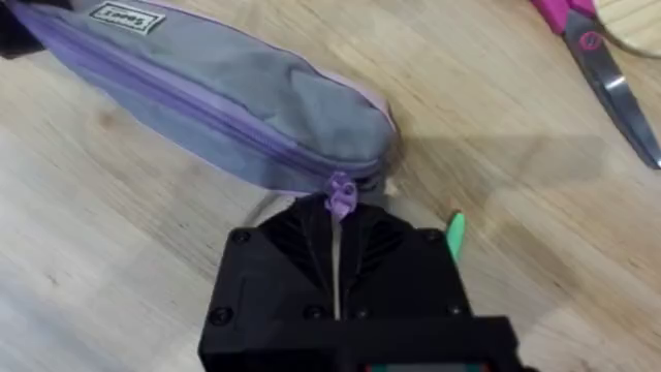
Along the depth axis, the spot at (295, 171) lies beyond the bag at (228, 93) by 3.3 centimetres.
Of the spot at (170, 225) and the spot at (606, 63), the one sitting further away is the spot at (170, 225).
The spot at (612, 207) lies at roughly 24.7 centimetres from the camera.
